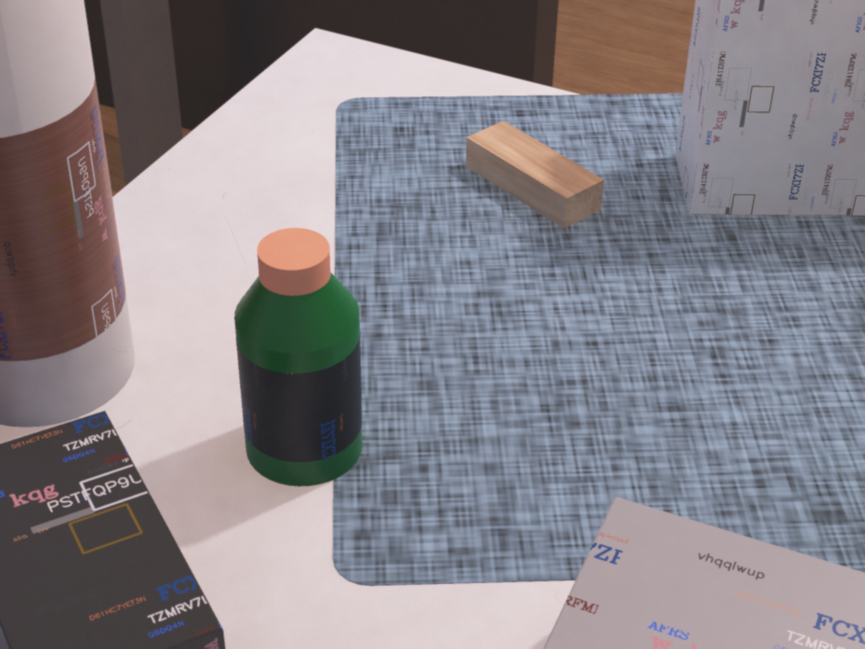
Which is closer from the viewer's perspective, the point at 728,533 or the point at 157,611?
the point at 157,611

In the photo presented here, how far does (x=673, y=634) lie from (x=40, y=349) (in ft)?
1.020

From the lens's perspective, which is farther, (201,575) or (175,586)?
(201,575)

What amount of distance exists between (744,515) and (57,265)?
0.318 m

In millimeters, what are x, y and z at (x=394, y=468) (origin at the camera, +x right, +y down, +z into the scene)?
(-17, 65, 673)

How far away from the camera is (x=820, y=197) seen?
2.715 feet

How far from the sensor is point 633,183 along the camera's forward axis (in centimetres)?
85.9

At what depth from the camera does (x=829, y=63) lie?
776 mm

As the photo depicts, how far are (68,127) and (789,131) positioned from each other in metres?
0.390

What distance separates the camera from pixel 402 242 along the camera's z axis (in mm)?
810

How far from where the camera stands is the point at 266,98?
0.931 m

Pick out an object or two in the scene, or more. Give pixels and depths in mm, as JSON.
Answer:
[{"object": "block", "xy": [535, 174], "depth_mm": 829}]

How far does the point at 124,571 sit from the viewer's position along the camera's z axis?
0.518m

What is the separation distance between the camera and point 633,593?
54.2 cm

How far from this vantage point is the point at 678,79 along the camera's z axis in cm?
243.0

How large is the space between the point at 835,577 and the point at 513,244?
31.3 cm

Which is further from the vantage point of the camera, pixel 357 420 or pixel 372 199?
pixel 372 199

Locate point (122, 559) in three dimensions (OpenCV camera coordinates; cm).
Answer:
(-10.9, 8.2, 52.2)
